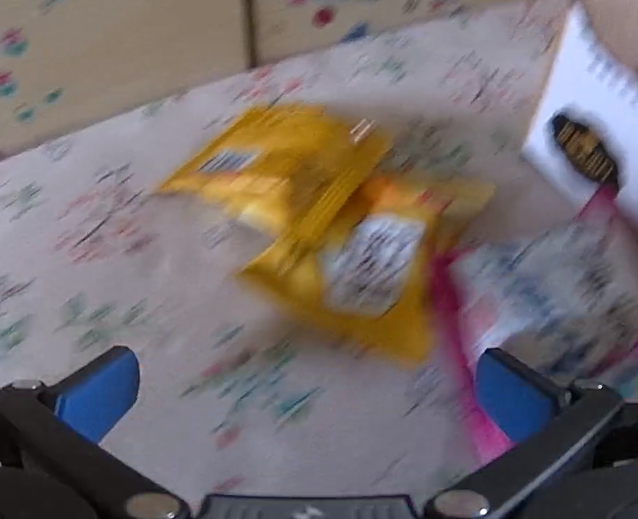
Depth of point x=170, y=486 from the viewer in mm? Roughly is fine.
142 millimetres

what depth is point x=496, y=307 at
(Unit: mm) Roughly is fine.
147 millimetres

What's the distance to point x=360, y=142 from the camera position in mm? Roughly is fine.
194 millimetres

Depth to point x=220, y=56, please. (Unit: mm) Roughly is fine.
251 millimetres

